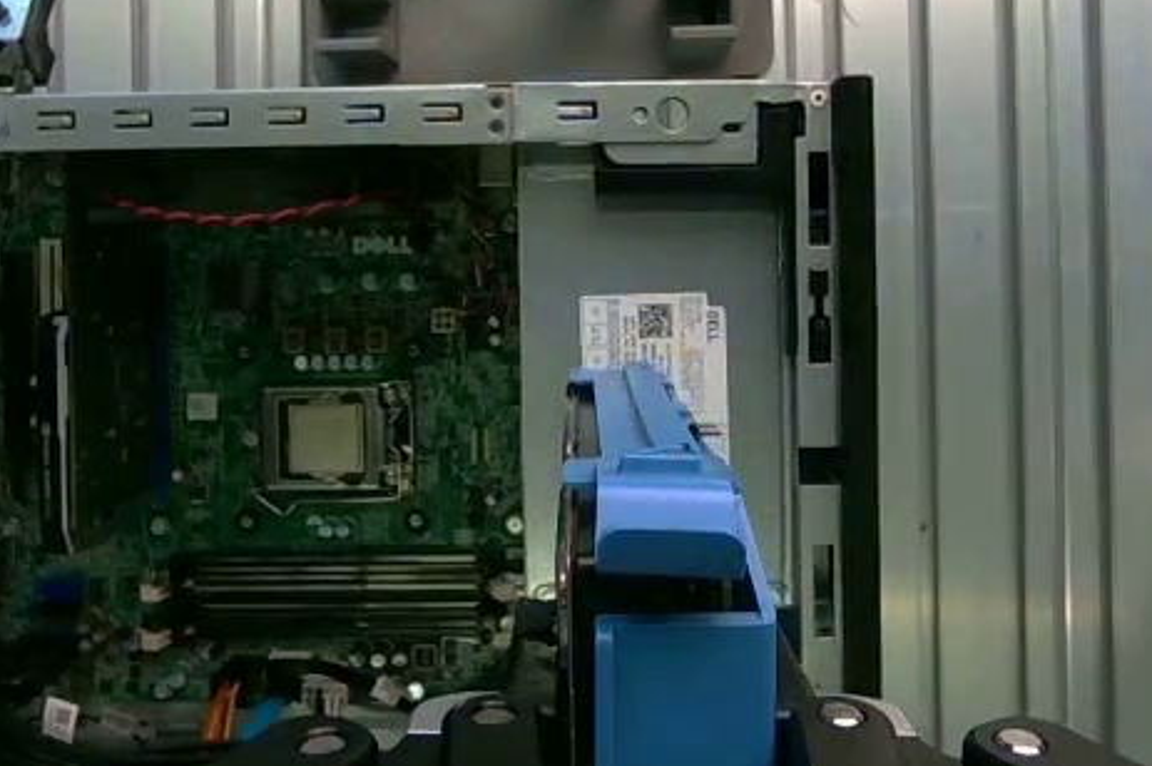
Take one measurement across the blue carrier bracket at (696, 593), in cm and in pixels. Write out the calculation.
Real span ≈ 1.9 cm
Endpoints: (596, 601), (768, 588)
Span in pixels = √((768 - 596)² + (601 - 588)²) = 172 px
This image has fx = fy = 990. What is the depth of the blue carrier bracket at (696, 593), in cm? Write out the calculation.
Depth = focal length × real span / span in pixels = 990 × 1.9 / 172 = 10.9 cm
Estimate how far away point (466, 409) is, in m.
0.43
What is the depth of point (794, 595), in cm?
28.3
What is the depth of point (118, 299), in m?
0.39
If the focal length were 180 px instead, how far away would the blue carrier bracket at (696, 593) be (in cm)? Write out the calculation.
Depth = focal length × real span / span in pixels = 180 × 1.9 / 172 = 2.0 cm
